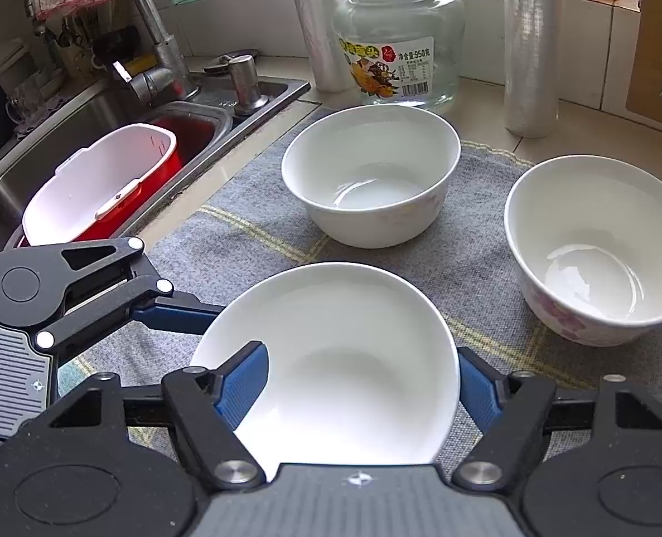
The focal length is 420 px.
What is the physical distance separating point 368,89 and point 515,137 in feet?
0.439

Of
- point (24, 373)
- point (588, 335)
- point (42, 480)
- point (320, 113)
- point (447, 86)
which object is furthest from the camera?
point (320, 113)

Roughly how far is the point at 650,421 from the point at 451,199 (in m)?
0.223

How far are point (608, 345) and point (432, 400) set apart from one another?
0.349 ft

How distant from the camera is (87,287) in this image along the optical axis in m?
0.159

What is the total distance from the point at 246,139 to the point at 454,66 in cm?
20.9

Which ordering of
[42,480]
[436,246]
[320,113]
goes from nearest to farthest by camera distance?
[42,480] → [436,246] → [320,113]

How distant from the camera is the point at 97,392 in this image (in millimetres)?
78

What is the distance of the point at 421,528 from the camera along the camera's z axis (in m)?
0.045

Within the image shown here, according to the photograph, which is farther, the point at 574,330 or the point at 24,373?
the point at 574,330

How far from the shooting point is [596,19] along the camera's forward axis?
0.814 ft

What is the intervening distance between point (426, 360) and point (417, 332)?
0.038ft

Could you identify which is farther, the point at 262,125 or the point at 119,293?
the point at 262,125

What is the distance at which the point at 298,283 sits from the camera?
16.7 centimetres

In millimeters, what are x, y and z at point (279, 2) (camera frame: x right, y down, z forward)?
(-73, -344, 457)

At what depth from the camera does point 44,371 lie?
119mm

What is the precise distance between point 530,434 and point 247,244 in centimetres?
24.5

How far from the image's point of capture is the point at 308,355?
0.549ft

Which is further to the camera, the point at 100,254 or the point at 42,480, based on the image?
the point at 100,254

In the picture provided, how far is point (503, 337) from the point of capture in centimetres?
20.0

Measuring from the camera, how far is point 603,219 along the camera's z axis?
0.662 ft

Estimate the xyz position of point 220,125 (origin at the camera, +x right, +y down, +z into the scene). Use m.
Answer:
(-0.125, -0.158, 0.431)

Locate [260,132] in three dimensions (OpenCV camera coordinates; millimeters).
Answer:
(-71, -134, 391)
